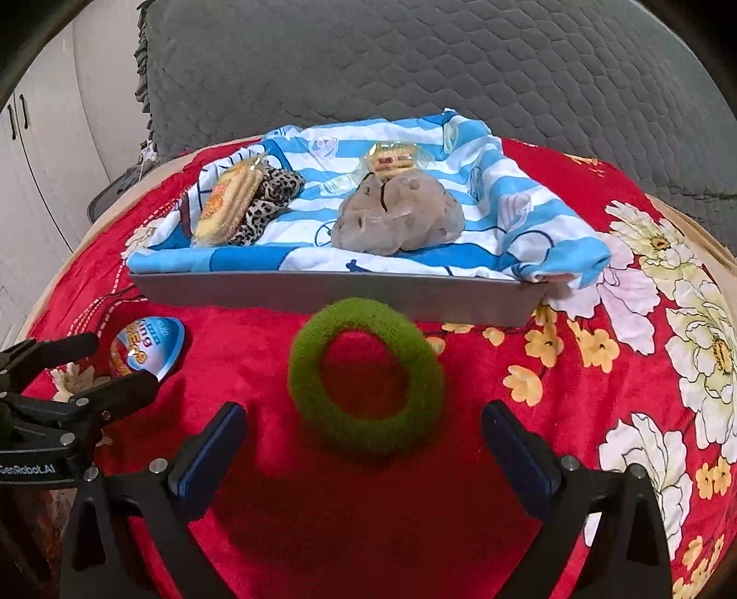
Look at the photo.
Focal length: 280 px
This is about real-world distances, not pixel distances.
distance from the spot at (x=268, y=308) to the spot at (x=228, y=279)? 3.2 cm.
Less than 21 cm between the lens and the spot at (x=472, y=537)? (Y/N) Y.
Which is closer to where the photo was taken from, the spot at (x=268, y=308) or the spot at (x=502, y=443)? The spot at (x=502, y=443).
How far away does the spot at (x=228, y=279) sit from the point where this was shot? 15.6 cm.
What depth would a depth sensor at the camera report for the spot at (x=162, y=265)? 15.6 cm.
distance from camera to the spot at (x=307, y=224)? 22.0 cm.
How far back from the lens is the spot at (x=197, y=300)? 17.6 cm.
